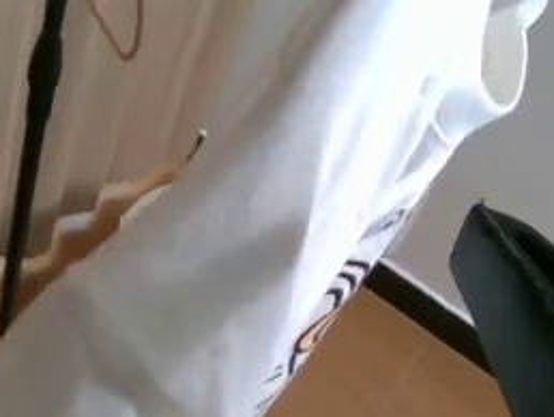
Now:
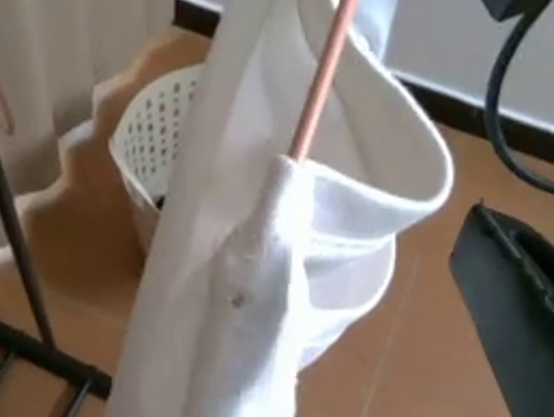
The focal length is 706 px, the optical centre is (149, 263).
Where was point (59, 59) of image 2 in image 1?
[88, 141]
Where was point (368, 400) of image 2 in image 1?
out of view
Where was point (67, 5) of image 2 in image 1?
[114, 95]
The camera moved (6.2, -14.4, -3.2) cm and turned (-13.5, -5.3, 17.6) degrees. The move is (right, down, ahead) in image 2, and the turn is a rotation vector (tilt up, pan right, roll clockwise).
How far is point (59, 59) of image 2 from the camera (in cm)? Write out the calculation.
In image 1: (88, 141)
Lens distortion: small
Corrected for the turn = (88, 141) rotated by (13.5, 5.3, -17.6) degrees = (88, -21)
Disparity in y = -21 − 59 = -80 px
Pixels from centre = -21 − 263 = -284 px
Depth = (focal length × move down − pixels from centre × move ahead) / disparity = (706 × (-14.4) − (-284) × (-3.2)) / (-80) = (-10166.4 − 908.8) / (-80) = -11075.2 / (-80) = 138.4 cm
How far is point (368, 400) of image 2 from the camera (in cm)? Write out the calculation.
In image 1: out of view, so can't triangulate
Depth ≈ 134.3 cm
